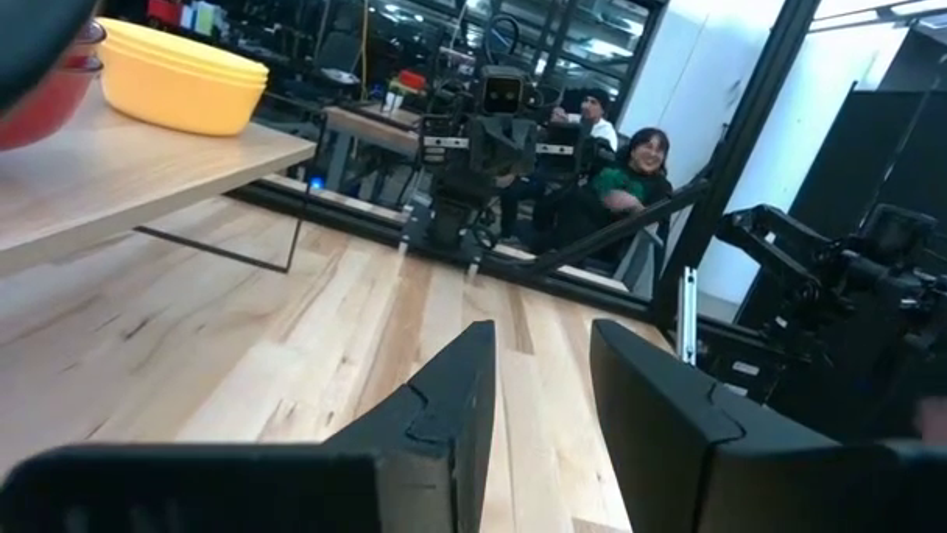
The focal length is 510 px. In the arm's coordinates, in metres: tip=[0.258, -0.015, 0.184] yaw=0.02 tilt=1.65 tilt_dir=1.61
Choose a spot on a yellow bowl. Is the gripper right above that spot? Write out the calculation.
Yellow bowl: pixel (178, 78)
Where the gripper would land: below the image
Error right in the image ≈ -0.253 m
Error up in the image ≈ 0.278 m
Image right, in the arm's axes = (cos(yaw), sin(yaw)) = (cos(0.02), sin(0.02)) = (1.000, 0.020)
Image up, in the arm's axes = (-sin(yaw), cos(yaw)) = (-0.020, 1.000)
Move = error right * image right + error up * image up = -0.253 * (1.000, 0.020) + 0.278 * (-0.020, 1.000) = (-0.259, 0.273) m
Goal = tip + move = (0.258, -0.015) + (-0.259, 0.273) = (-0.001, 0.258) m
Distance to move = sqrt((-0.259)^2 + 0.273^2) = 0.376 m
Lined up (within 0.02 m)? 0.376 >= 0.02, so no
